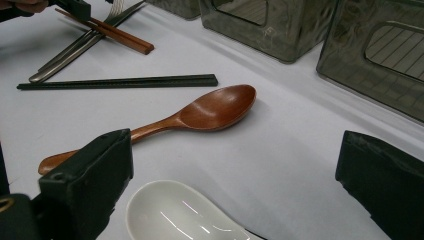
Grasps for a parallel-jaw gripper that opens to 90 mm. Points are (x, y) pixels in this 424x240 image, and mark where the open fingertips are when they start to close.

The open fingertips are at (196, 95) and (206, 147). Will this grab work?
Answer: Yes

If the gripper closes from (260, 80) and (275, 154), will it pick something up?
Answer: No

